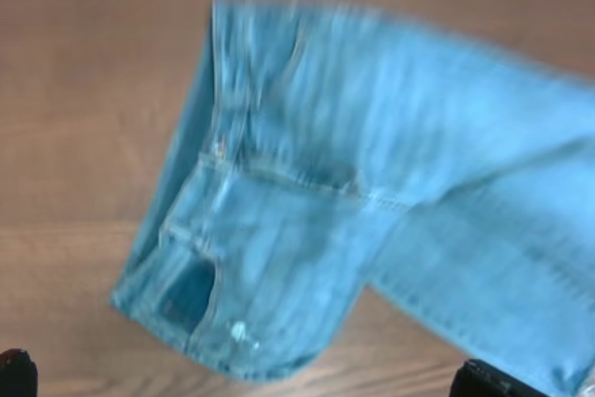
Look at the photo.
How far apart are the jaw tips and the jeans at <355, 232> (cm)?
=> 33.7
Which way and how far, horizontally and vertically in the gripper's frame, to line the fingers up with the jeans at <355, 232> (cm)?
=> right by 10.3, down by 12.2
